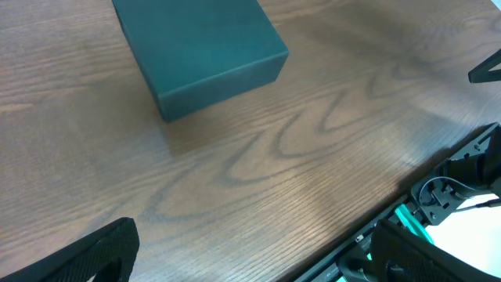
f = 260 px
Q1. What is the full left/right, up/down, forward/back move of the jaws toward the container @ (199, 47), in centimetres?
A1. left by 7.3 centimetres; up by 3.5 centimetres; forward by 29.9 centimetres

